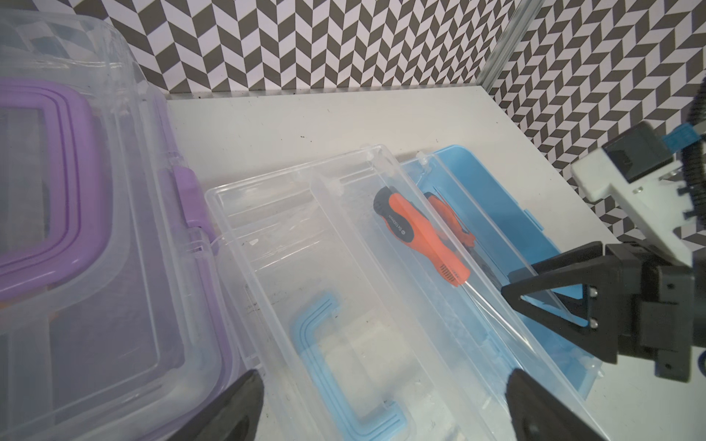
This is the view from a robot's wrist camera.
Getting the TCP in line with the purple toolbox @ 76,191 takes 6 in to the left and 2 in up.
Ignoring sideways offset, the blue handle @ 315,362 is ahead of the fingertips along the gripper's pointing direction by 4 in.
Measured along the approach axis, the fingertips are short of the purple toolbox @ 76,191 by 2 in.
Relative to the gripper, the blue handle @ 315,362 is on the left.
